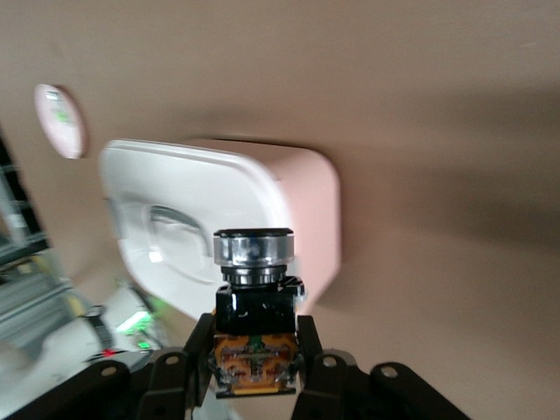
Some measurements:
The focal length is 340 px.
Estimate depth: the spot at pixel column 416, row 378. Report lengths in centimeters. approximately 10.7 cm
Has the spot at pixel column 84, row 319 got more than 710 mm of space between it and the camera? yes
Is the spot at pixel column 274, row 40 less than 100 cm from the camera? yes
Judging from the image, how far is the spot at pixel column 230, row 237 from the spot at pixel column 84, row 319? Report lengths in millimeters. approximately 991 mm
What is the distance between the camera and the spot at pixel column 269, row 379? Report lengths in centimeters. approximately 13.2 cm
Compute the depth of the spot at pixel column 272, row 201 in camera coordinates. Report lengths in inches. approximately 11.9 in
